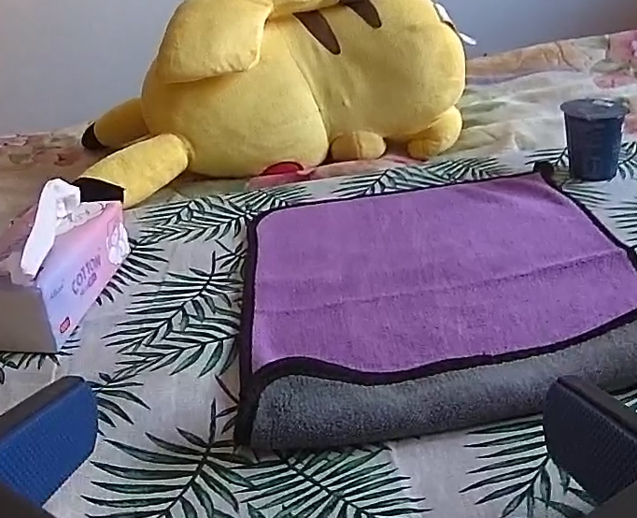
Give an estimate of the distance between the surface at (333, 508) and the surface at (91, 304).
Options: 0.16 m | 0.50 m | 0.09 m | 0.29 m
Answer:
0.29 m
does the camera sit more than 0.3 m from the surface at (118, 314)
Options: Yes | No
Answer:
Yes
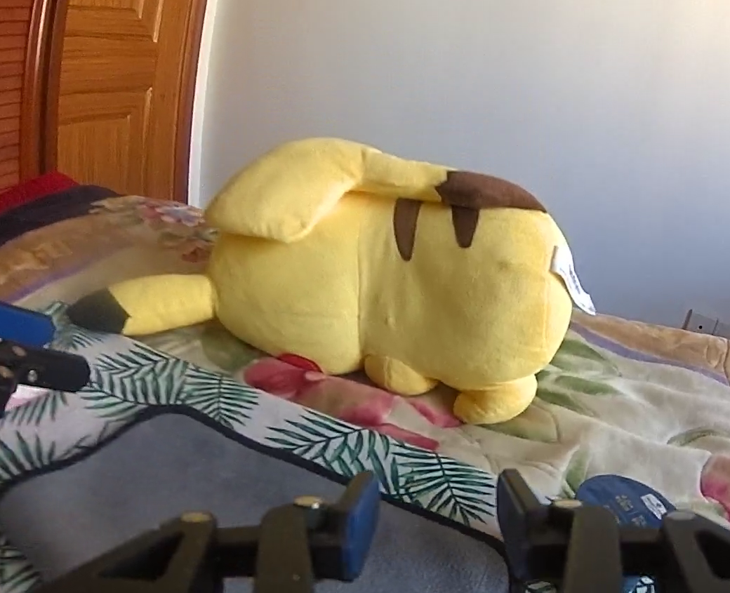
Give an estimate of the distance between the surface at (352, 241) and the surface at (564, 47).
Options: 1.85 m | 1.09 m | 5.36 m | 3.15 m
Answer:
1.09 m
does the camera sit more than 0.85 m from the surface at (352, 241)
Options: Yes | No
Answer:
No
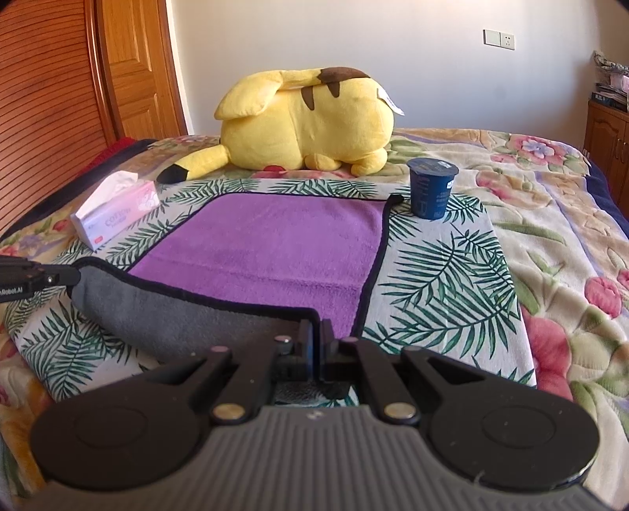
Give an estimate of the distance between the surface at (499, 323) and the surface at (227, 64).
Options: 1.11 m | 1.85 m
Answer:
1.85 m
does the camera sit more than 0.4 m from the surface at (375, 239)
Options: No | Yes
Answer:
No
